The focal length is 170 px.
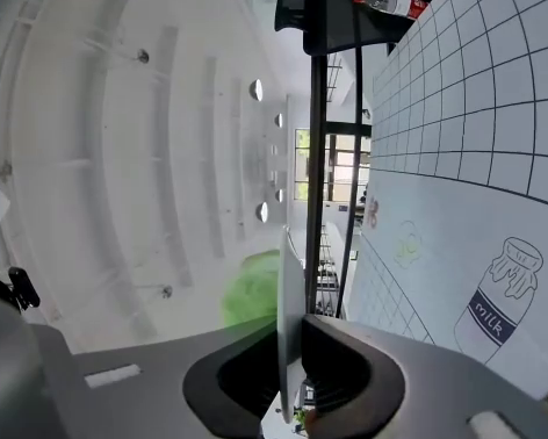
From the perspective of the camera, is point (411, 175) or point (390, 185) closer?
point (411, 175)

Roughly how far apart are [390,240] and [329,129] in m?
0.59

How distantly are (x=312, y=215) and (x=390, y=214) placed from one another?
43.8 centimetres

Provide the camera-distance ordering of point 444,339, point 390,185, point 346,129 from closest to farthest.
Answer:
point 444,339 < point 390,185 < point 346,129

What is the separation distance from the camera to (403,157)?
0.39 m

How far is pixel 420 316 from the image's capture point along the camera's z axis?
0.27 metres

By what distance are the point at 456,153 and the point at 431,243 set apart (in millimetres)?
183

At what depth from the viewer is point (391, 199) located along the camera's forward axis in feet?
1.53

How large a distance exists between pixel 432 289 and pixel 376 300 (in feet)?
1.02

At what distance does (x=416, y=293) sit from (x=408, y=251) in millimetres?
108

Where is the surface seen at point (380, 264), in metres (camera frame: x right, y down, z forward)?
(0.365, 0.156, 0.528)

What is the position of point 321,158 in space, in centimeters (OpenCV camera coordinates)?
(22.1, -29.6, 79.8)

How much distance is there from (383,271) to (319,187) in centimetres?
49.4

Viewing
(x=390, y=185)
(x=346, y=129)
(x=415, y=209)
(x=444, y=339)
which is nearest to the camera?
(x=444, y=339)

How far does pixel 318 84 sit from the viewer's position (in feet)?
2.27

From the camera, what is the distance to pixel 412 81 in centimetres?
30.0

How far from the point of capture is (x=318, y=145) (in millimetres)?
778

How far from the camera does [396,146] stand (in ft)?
1.41

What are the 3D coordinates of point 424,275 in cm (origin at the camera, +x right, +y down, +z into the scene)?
(31.9, 12.1, 28.4)

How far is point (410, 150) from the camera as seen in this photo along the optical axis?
355 mm

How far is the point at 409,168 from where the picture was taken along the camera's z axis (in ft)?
1.20

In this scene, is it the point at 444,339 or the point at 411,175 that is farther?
the point at 411,175

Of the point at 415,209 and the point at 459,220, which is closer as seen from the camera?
the point at 459,220
